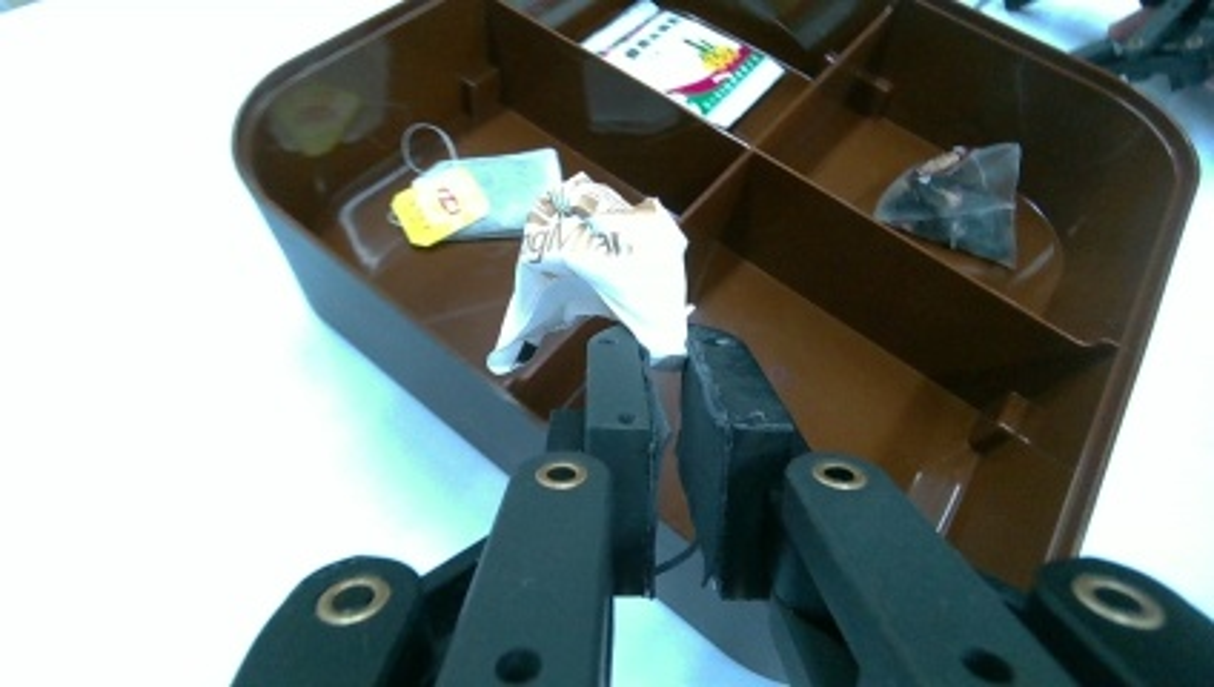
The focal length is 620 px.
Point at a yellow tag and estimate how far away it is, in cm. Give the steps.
Position in the image: (439, 204)
Opposite edges: (401, 225), (476, 183)
Size in pixels = √((476 − 401)² + (225 − 183)²) = 86 px
Physical size ≈ 3.3 cm
Depth = focal length × physical size / size in pixels = 620 × 3.3 / 86 = 23.8 cm
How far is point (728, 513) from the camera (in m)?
0.078
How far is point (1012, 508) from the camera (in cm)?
17.3
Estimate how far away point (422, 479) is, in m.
0.196
